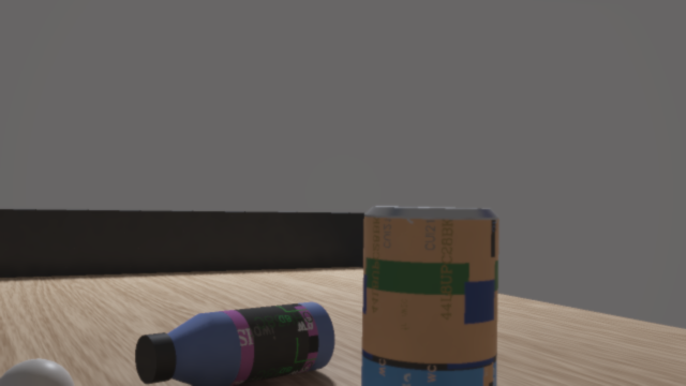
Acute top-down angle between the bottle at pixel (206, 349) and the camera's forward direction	49 deg
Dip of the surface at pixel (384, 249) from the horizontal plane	90 deg
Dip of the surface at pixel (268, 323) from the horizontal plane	46 deg
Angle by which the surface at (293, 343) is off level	85 deg
